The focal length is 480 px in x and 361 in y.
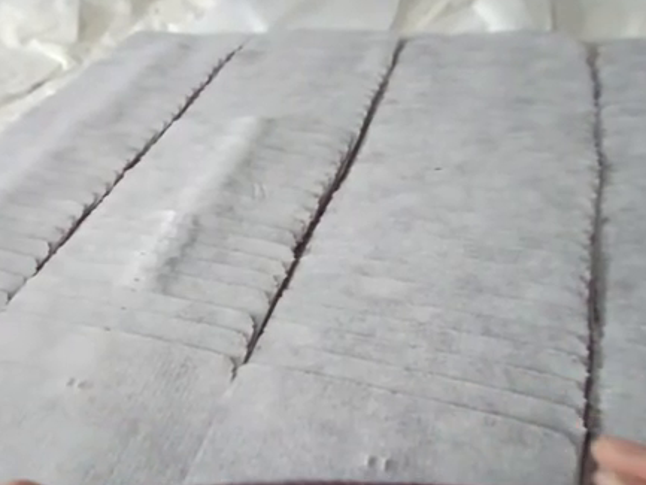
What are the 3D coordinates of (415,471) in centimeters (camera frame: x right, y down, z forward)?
(4.1, 13.6, 20.3)

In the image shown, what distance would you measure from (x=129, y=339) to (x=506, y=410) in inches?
7.75

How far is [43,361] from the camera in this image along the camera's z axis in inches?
9.36

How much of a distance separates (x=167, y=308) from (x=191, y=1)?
1.951ft

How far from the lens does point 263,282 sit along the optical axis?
0.284 m

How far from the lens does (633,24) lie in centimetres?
56.1

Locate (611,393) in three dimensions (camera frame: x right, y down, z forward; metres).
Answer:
(0.133, 0.096, 0.235)

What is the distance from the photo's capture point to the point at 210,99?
0.457 m

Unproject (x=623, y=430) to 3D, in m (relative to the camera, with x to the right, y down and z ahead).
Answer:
(0.132, 0.113, 0.221)

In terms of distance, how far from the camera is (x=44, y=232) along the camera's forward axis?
12.71 inches

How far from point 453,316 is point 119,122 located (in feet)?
1.184

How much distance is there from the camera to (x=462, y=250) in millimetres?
303

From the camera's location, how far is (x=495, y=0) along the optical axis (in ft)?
1.891

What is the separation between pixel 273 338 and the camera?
0.253 metres

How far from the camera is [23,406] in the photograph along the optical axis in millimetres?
218
